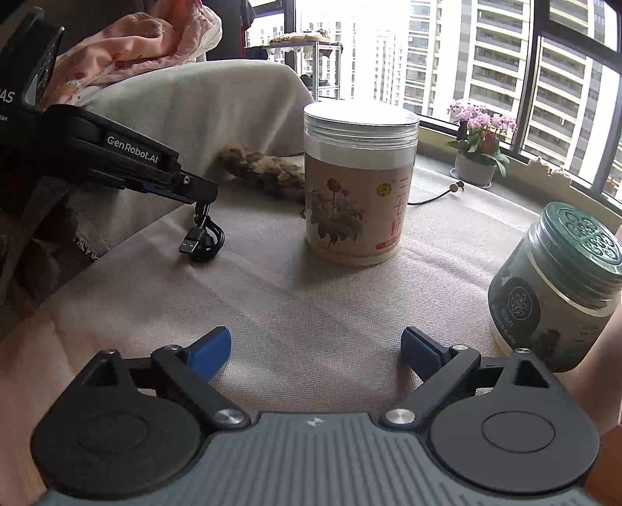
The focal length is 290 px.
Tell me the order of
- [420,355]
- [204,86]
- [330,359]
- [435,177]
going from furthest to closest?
[435,177]
[204,86]
[330,359]
[420,355]

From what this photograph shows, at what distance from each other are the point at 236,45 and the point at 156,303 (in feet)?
3.06

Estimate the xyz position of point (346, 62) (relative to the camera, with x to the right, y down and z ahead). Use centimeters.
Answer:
(25.5, -162.8, 194.9)

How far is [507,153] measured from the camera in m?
1.56

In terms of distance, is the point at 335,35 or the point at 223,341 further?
the point at 335,35

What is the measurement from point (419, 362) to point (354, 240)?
0.328 feet

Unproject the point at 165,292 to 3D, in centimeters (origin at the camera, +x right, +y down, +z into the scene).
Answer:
(-10.8, 2.3, 18.8)

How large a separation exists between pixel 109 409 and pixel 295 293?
14.7cm

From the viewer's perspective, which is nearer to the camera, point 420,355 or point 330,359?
point 420,355

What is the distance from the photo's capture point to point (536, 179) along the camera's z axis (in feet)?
4.74

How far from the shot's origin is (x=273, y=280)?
0.20 metres

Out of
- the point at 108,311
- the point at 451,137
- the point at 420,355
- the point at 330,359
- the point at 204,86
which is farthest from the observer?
the point at 451,137

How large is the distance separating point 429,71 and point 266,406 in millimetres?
2265

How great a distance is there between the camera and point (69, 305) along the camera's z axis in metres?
0.17

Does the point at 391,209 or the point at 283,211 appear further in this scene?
the point at 283,211

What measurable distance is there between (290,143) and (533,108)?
1.97 metres

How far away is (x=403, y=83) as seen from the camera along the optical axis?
5.981 ft

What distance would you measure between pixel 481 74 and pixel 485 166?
731mm

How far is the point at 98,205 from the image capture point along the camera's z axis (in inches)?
7.76

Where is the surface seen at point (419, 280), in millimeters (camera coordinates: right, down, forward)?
(74, 14, 196)

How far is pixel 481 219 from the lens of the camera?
0.26m

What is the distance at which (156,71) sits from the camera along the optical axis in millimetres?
212

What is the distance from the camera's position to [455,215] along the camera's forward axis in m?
0.26
